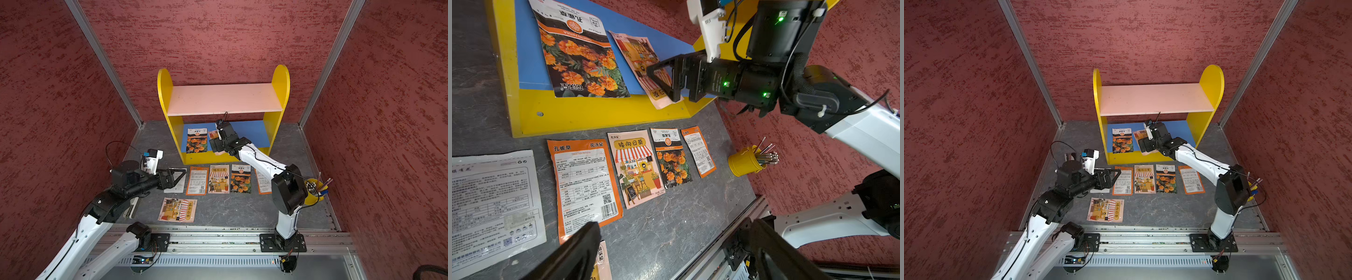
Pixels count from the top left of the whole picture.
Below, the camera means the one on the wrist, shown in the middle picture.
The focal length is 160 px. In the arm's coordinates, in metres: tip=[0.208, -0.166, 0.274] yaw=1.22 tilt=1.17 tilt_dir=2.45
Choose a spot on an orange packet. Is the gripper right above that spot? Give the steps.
Orange packet: at (585, 184)
Going straight down, the gripper lands at: (578, 242)
Offset right in the picture ≈ -0.015 m (measured in the arm's xy plane; from this camera angle, the point appears right of the landing spot)
Offset up in the picture ≈ 0.089 m
Picture right, in the arm's axes = (cos(yaw), sin(yaw)) = (cos(1.22), sin(1.22)) = (0.344, 0.939)
Picture up, in the arm's axes = (-sin(yaw), cos(yaw)) = (-0.939, 0.344)
Move = offset right × picture right + offset up × picture up = -0.015 × (0.344, 0.939) + 0.089 × (-0.939, 0.344) = (-0.089, 0.017) m
Target = tip + move = (0.208, -0.166) + (-0.089, 0.017) = (0.119, -0.149) m
Length of the move = √((-0.089)² + 0.017²) = 0.091 m
Lined up (within 0.02 m)? 0.091 ≥ 0.02, so no
